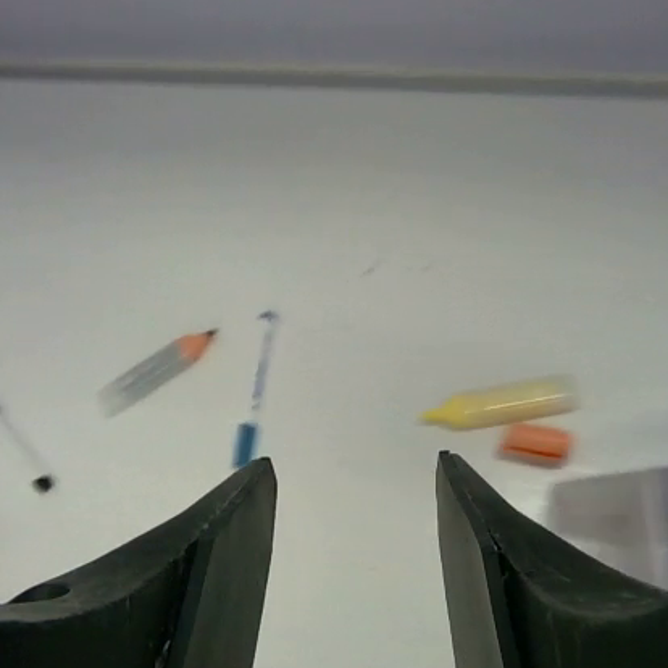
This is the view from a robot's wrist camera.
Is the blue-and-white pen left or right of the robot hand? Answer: left
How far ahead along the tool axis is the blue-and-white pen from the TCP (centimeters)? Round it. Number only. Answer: 18
